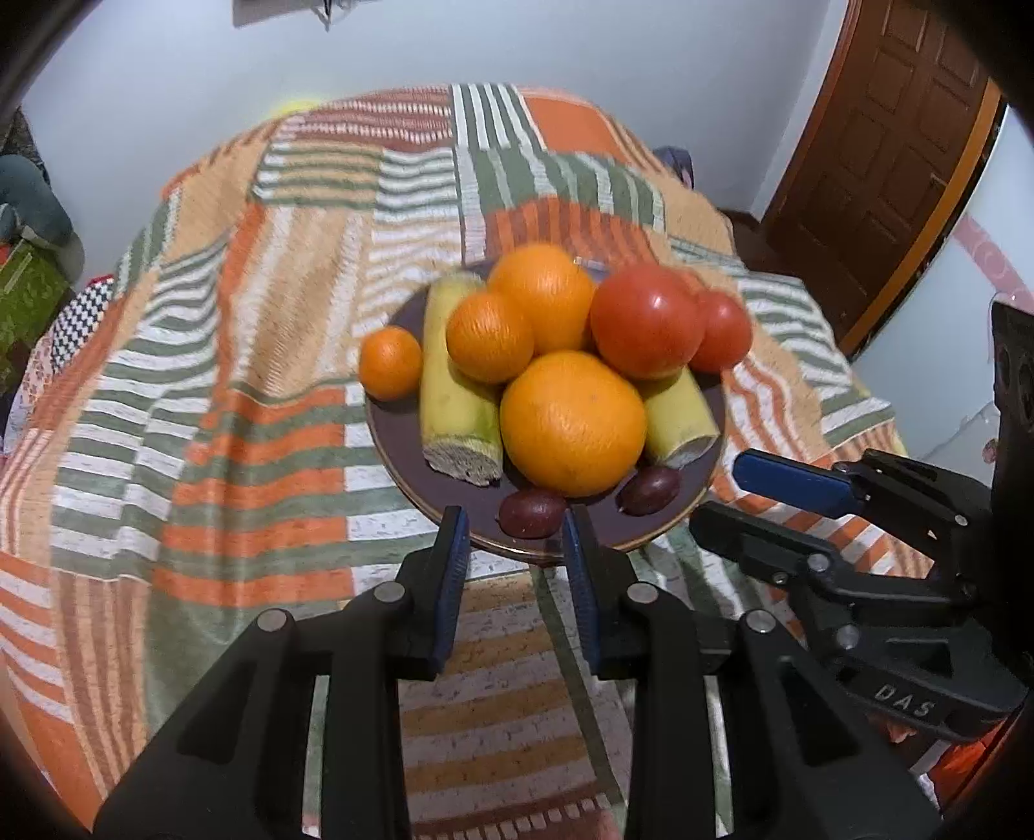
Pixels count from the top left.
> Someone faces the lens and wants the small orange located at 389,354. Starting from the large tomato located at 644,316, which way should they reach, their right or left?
right
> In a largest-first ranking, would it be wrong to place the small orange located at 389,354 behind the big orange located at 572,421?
no
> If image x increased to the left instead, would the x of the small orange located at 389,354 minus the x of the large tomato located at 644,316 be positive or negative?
positive
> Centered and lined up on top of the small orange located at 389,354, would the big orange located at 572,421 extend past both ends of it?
yes
